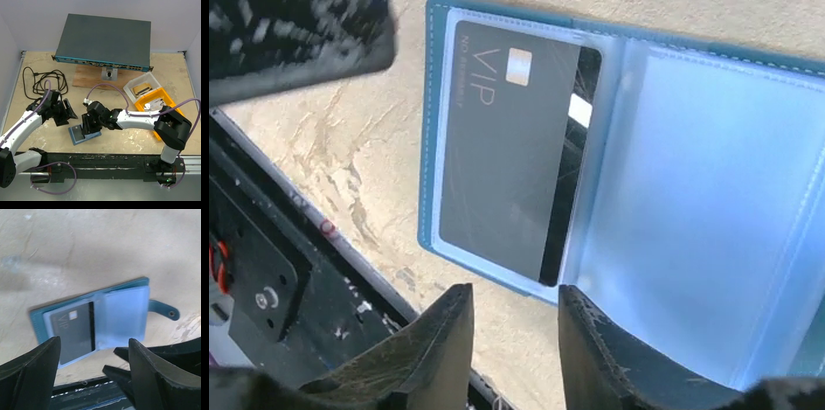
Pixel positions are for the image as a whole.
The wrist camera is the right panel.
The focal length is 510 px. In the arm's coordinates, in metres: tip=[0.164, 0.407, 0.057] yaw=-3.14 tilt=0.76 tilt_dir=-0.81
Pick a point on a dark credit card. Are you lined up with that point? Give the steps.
Dark credit card: pixel (506, 145)
Where the gripper would land if lowered vertically: (571, 260)
Gap right in the image ~ -0.027 m
Gap up in the image ~ 0.038 m
Image right, in the arm's axes = (cos(yaw), sin(yaw)) = (cos(-3.14), sin(-3.14)) = (-1.000, -0.002)
Image up, in the arm's axes = (-sin(yaw), cos(yaw)) = (0.002, -1.000)
Move = gap right * image right + gap up * image up = -0.027 * (-1.000, -0.002) + 0.038 * (0.002, -1.000) = (0.027, -0.038) m
Goal = tip + move = (0.164, 0.407) + (0.027, -0.038) = (0.191, 0.369) m
Distance to move = sqrt(0.027**2 + (-0.038)**2) = 0.047 m
Lined up (within 0.02 m)? 0.047 >= 0.02, so no
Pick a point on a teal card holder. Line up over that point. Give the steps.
Teal card holder: pixel (739, 192)
Where the gripper would land if lowered vertically: (571, 260)
Gap right in the image ~ 0.051 m
Gap up in the image ~ 0.032 m
Image right, in the arm's axes = (cos(yaw), sin(yaw)) = (cos(-3.14), sin(-3.14)) = (-1.000, -0.002)
Image up, in the arm's axes = (-sin(yaw), cos(yaw)) = (0.002, -1.000)
Move = gap right * image right + gap up * image up = 0.051 * (-1.000, -0.002) + 0.032 * (0.002, -1.000) = (-0.051, -0.032) m
Goal = tip + move = (0.164, 0.407) + (-0.051, -0.032) = (0.113, 0.375) m
Distance to move = sqrt((-0.051)**2 + (-0.032)**2) = 0.060 m
Lined up before moving (within 0.02 m)? 0.060 >= 0.02, so no
